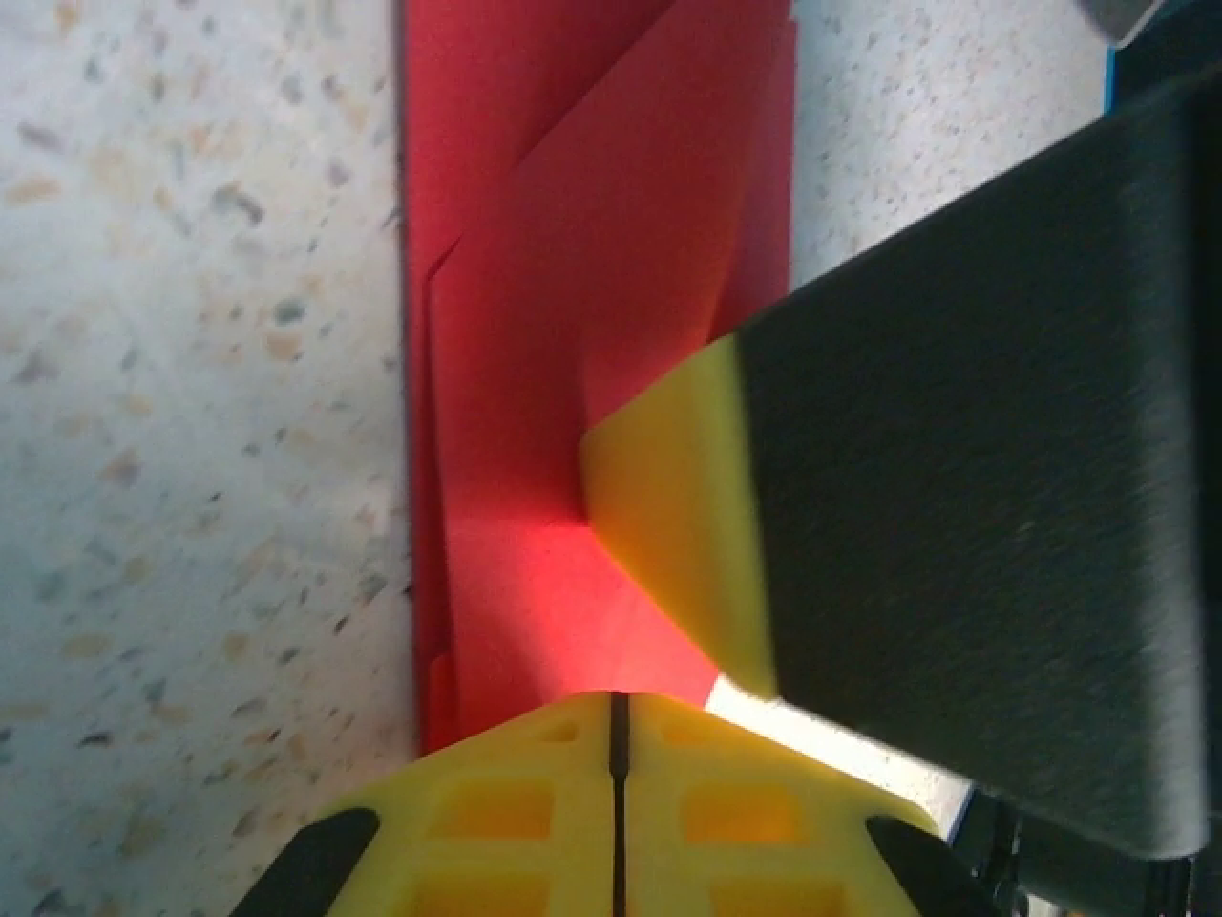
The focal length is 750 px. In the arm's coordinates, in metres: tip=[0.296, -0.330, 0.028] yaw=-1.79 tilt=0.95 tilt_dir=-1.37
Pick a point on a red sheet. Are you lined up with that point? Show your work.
Red sheet: at (600, 148)
Going straight down, the gripper lands at: (528, 693)
Error right in the picture ≈ 0.016 m
Error up in the picture ≈ 0.076 m
Picture right, in the arm's axes = (cos(yaw), sin(yaw)) = (cos(-1.79), sin(-1.79)) = (-0.217, -0.976)
Picture up, in the arm's axes = (-sin(yaw), cos(yaw)) = (0.976, -0.217)
Move = error right × picture right + error up × picture up = 0.016 × (-0.217, -0.976) + 0.076 × (0.976, -0.217) = (0.071, -0.032) m
Goal = tip + move = (0.296, -0.330) + (0.071, -0.032) = (0.367, -0.362) m
Distance to move = √(0.071² + (-0.032)²) = 0.078 m
Lined up (within 0.02 m)? 0.078 ≥ 0.02, so no
